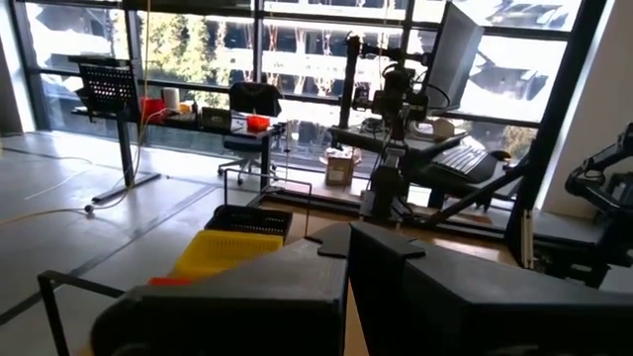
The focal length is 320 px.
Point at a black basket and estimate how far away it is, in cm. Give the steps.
Pixel: (242, 219)
Edge pixels: (213, 215), (289, 227)
Span in pixels = √((289 - 213)² + (227 - 215)²) = 77 px
True span ≈ 16.1 cm
Depth = focal length · true span / span in pixels = 320 · 16.1 / 77 = 66.9 cm
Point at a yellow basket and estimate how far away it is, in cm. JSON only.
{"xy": [219, 248], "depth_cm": 59.1}
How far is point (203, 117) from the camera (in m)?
2.47
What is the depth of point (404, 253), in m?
0.07
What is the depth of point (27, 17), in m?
3.49
